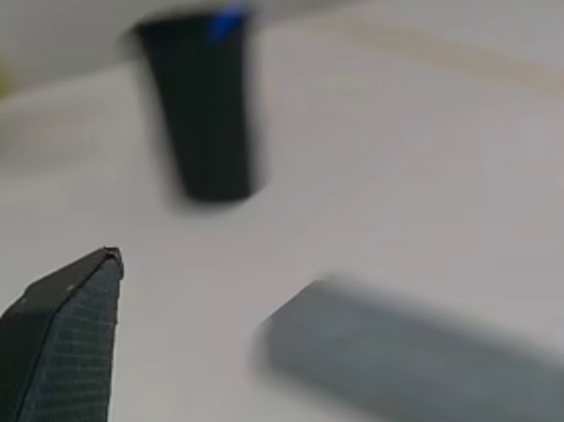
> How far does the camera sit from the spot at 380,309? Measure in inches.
14 inches.
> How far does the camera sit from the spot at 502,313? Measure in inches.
15 inches.
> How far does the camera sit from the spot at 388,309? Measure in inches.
14 inches.
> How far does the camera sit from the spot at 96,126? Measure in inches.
27 inches.
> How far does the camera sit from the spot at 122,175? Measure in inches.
23 inches.
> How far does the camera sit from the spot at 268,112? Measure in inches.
26 inches.
